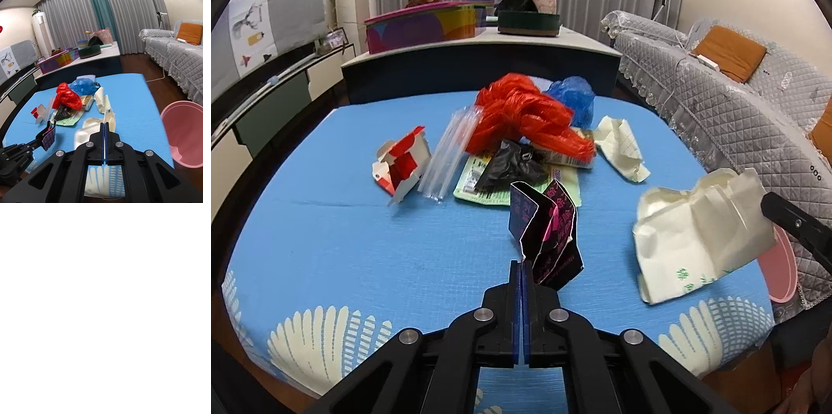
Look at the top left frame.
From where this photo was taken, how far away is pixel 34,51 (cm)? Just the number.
137.3
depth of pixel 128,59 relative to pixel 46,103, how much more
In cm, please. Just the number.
125.9
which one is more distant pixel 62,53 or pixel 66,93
pixel 62,53
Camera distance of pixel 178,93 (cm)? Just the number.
67.2
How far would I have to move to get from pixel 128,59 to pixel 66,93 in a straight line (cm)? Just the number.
172.0
